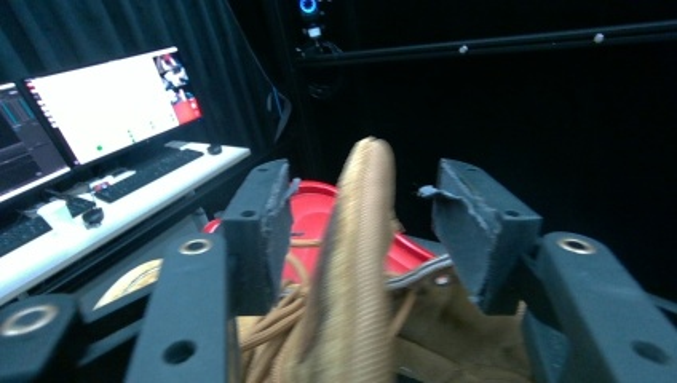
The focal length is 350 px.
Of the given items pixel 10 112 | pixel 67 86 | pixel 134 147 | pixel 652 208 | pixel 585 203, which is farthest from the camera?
pixel 134 147

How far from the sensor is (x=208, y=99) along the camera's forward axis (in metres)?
2.554

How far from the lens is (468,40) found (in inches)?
42.28

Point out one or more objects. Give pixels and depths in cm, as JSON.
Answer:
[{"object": "lit monitor", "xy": [104, 102], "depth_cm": 146.4}]

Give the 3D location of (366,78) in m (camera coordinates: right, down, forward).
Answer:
(0.111, -0.453, 1.387)

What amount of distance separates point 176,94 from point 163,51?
20.0 centimetres

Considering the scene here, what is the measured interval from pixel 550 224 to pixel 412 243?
111.6 centimetres

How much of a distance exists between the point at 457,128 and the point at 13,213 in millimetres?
1662

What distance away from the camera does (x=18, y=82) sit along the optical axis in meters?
1.240

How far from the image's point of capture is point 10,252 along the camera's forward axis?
1.081m

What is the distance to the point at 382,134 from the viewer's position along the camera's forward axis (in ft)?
4.855

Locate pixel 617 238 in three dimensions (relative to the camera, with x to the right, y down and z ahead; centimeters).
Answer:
(90.3, 15.1, 111.4)

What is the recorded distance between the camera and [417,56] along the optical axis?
3.864ft

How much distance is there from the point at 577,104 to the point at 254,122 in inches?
95.62

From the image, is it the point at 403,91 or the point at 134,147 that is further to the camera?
the point at 134,147

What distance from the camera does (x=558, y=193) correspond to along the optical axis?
3.805 ft

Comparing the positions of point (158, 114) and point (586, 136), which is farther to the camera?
point (158, 114)

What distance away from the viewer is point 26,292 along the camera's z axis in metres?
0.979
